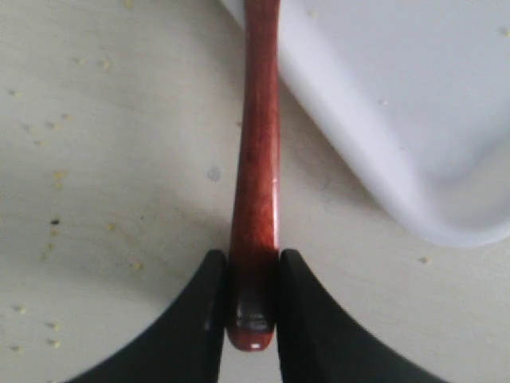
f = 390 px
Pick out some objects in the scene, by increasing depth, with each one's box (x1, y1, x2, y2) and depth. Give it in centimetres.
- yellow crumb: [53, 170, 69, 181], 12.0 cm
- white plastic tray: [280, 0, 510, 247], 12.4 cm

